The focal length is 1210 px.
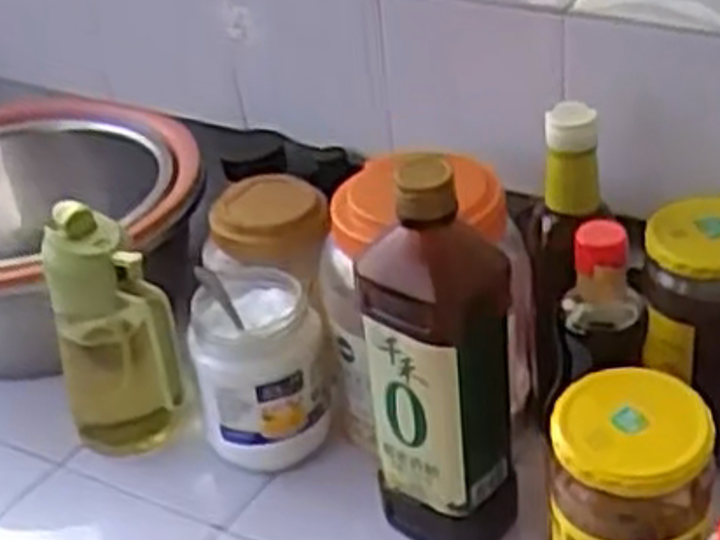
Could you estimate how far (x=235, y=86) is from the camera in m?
1.062

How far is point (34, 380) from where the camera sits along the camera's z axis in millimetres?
949

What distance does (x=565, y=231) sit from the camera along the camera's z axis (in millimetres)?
778

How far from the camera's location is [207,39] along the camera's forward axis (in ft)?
3.385

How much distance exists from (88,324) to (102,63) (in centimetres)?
35.2

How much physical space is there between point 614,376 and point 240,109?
537 mm

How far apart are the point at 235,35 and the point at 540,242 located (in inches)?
13.90

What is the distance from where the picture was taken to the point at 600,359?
2.173ft

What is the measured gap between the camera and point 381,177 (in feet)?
2.579

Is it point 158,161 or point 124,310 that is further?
point 158,161

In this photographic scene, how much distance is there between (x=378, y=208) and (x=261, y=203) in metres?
0.145

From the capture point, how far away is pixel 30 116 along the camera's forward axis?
1.124m

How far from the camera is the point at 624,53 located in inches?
31.92

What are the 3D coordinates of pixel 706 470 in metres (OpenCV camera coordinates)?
(0.176, 0.102, 0.604)

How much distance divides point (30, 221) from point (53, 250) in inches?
9.24

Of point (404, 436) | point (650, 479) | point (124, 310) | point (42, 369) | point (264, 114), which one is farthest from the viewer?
point (264, 114)

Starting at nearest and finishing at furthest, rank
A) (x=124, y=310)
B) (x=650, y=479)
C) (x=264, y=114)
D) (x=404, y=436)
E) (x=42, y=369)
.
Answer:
(x=650, y=479) → (x=404, y=436) → (x=124, y=310) → (x=42, y=369) → (x=264, y=114)

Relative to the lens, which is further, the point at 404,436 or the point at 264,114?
the point at 264,114

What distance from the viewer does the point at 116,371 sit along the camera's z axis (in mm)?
942

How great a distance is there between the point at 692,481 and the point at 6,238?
651 millimetres

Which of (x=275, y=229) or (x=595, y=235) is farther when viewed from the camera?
(x=275, y=229)

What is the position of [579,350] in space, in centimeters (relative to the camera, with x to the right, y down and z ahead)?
(12.3, 4.5, 67.0)

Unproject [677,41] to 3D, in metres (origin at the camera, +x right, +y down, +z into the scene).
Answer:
(0.206, -0.149, 0.780)
